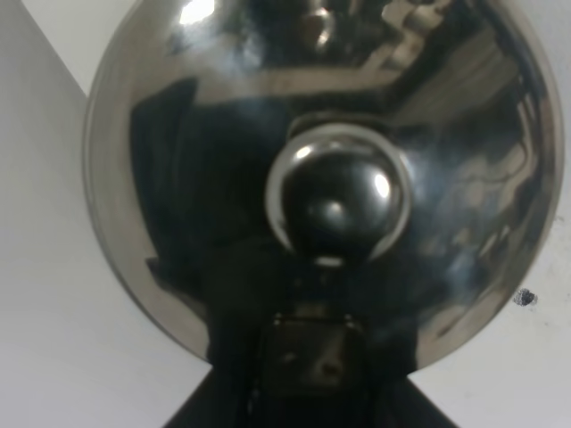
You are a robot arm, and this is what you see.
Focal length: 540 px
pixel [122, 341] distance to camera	38.5 cm.
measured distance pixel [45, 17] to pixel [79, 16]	3.1 cm.
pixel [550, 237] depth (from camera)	22.6 cm.
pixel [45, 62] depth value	33.6 cm.
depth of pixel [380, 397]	9.2 cm.
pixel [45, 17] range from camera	30.6 cm.
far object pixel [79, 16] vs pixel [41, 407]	Pixel [41, 407].
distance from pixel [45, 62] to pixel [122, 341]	19.2 cm.
